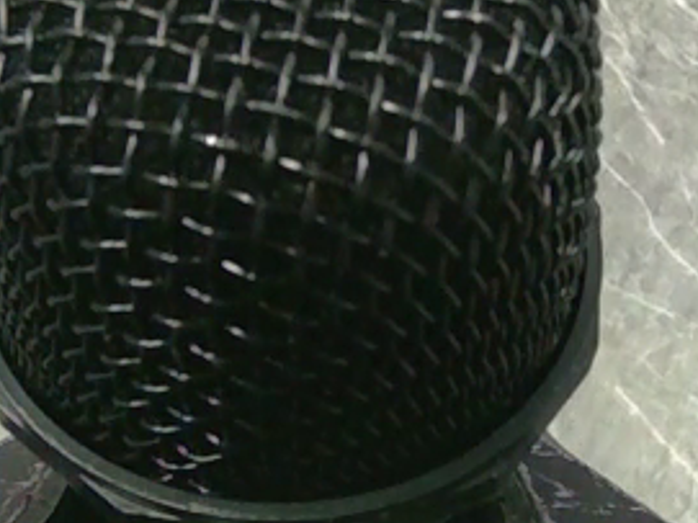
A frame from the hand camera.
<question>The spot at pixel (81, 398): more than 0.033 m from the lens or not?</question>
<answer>yes</answer>
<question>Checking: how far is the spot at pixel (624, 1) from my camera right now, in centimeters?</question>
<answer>From the viewpoint of this photo, the spot at pixel (624, 1) is 76.5 cm away.</answer>
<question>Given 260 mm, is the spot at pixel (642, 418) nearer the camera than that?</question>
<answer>no</answer>
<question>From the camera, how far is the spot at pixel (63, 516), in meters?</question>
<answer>The estimated depth of the spot at pixel (63, 516) from the camera is 0.093 m.</answer>
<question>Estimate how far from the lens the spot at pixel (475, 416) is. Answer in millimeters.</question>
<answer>Relative to the camera, the spot at pixel (475, 416) sits at a depth of 82 mm.</answer>
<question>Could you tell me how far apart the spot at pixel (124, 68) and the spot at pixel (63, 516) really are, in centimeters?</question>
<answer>Straight-line distance, the spot at pixel (124, 68) to the spot at pixel (63, 516): 4.5 cm.</answer>
